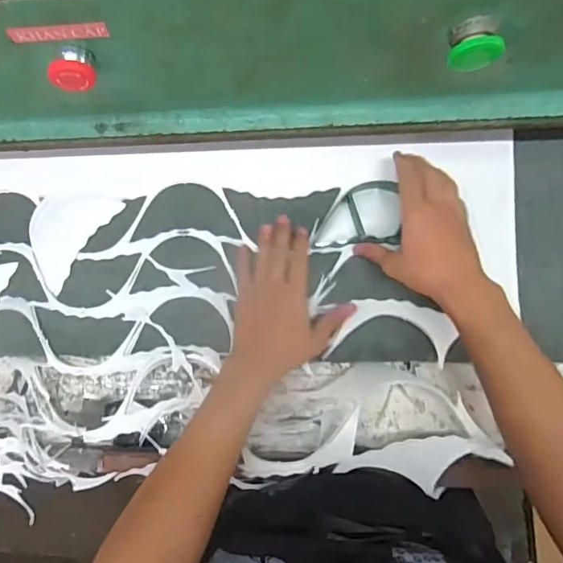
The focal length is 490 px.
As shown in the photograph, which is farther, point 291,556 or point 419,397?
point 419,397

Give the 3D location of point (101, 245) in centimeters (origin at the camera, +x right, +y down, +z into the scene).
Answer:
(-22.4, -4.5, 57.5)

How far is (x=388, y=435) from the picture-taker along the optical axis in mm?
594

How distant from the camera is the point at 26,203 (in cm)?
57.0

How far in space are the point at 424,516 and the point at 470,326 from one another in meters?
0.211

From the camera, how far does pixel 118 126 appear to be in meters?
0.501

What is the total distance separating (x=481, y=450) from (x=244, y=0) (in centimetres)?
46.1

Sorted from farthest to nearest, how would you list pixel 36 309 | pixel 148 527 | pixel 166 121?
pixel 36 309, pixel 166 121, pixel 148 527

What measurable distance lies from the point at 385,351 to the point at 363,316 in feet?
0.166

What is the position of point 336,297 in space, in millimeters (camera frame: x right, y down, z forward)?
(60, 17, 578)

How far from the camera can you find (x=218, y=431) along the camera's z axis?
17.91 inches

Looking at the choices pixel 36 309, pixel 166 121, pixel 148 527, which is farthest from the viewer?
pixel 36 309

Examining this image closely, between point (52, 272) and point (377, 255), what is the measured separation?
38.5 centimetres

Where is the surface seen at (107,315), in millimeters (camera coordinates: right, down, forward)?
(-211, 41, 565)

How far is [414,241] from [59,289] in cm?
41.0

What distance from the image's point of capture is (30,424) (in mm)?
551

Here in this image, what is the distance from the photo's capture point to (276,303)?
0.535 meters

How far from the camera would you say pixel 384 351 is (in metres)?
0.578

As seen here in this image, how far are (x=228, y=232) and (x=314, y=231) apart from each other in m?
0.102

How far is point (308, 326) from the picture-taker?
0.538 meters

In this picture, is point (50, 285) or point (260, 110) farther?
point (50, 285)

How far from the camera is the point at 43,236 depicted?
56.7cm

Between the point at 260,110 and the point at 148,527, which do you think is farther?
the point at 260,110
